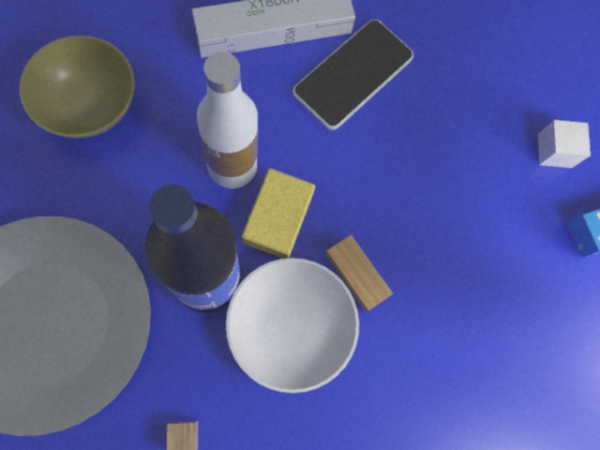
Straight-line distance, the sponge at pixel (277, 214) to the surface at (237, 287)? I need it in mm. 94mm
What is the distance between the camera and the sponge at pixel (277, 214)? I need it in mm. 664mm
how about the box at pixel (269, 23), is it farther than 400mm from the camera Yes
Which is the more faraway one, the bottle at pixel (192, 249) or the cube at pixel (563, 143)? The cube
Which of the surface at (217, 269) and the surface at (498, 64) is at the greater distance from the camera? The surface at (498, 64)
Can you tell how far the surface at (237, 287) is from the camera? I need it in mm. 646mm
